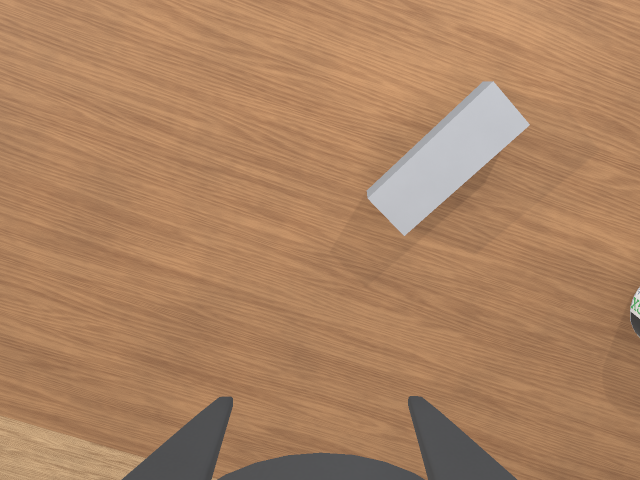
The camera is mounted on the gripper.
Seen from the camera, point (317, 314) lies at a depth of 17 inches.
The z-distance from the camera to the block seen at (447, 157) is 14 inches.
The estimated depth of point (434, 303) from the camera is 17 inches.
The distance of the block seen at (447, 157) from point (0, 55) is about 14 inches.
The distance from the camera to point (573, 374) is 17 inches.
